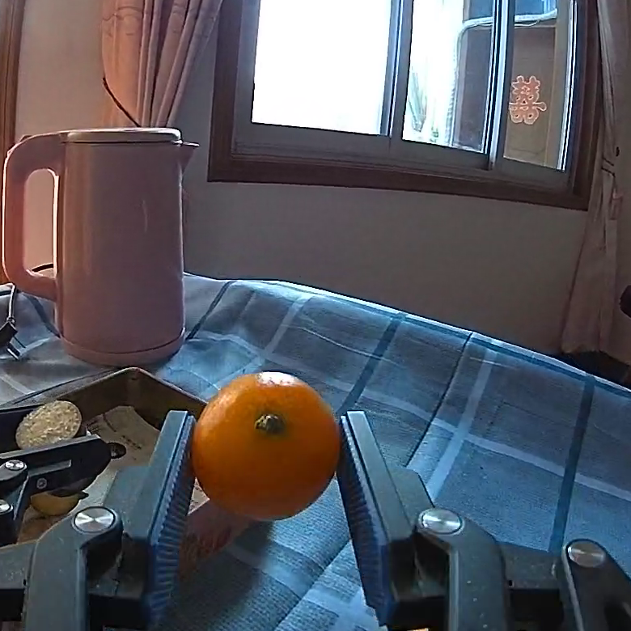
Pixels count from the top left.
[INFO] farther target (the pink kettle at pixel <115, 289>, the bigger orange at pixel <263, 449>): the pink kettle
